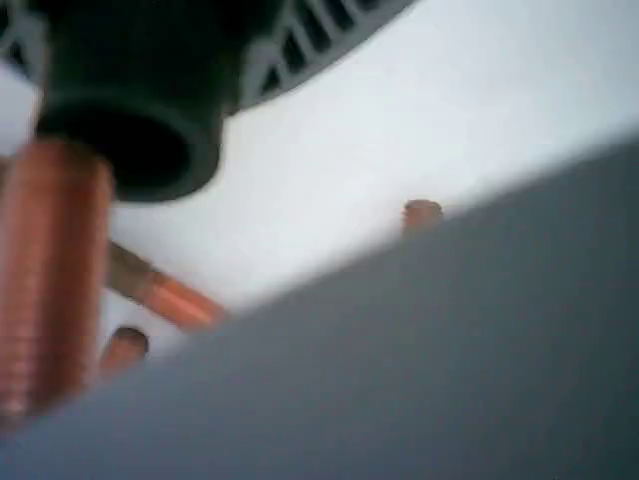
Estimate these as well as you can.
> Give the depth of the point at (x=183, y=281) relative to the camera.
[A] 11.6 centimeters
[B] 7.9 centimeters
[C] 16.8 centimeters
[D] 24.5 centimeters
[D]
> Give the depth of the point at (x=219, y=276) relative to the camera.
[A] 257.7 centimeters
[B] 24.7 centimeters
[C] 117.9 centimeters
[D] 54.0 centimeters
[B]
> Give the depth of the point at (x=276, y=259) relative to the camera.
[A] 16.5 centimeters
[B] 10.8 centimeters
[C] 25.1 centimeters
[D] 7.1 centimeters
[C]
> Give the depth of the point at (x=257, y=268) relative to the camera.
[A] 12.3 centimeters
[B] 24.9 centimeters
[B]
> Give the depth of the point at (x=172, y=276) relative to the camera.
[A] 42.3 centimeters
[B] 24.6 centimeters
[B]
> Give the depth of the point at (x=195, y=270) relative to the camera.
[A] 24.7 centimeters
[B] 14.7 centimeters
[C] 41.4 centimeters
[A]
